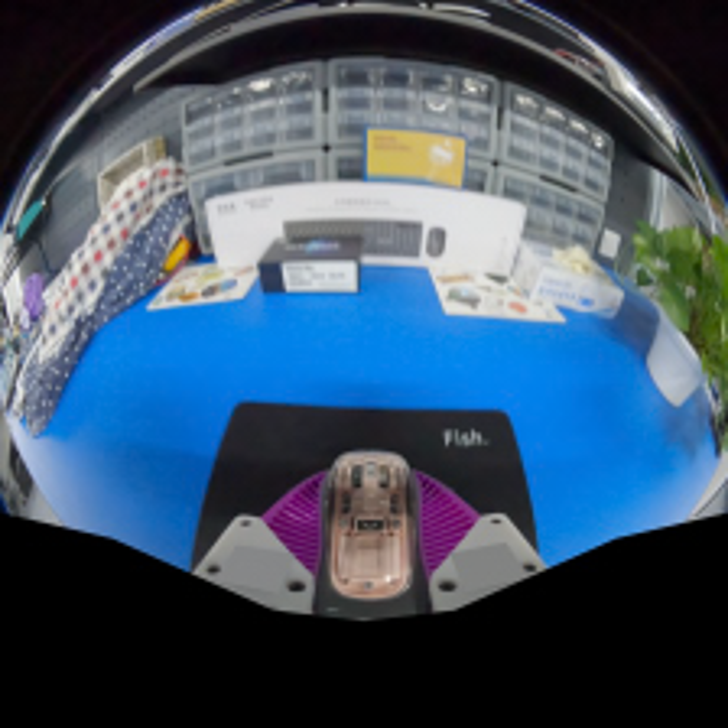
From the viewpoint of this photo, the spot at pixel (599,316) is 38.3 centimeters away.
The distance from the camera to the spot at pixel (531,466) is 20.4 centimeters.
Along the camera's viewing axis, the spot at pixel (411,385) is 27.4 centimeters out.
